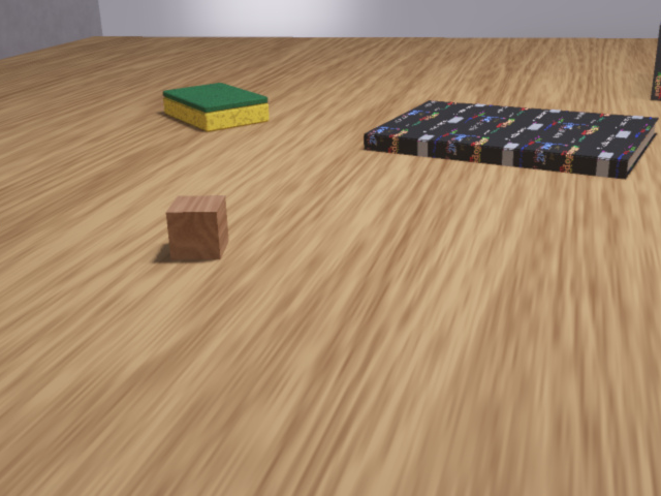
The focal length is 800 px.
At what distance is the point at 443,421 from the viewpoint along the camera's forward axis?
311 mm

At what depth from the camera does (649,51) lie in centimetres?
111.9

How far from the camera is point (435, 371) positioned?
0.34m

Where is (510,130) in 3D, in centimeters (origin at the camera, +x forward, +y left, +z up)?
(67.1, -15.0, 9.8)

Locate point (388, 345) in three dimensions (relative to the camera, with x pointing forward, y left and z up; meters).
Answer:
(0.367, -0.027, -0.045)

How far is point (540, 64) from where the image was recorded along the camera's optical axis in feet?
3.44

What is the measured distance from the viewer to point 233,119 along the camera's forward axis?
767 millimetres

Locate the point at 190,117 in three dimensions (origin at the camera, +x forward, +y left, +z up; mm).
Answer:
(781, 138, 129)

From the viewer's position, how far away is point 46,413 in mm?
320

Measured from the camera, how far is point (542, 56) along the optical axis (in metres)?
1.11

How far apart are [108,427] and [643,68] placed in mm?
882

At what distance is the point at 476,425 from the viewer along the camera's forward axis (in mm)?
308

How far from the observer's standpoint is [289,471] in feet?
0.93
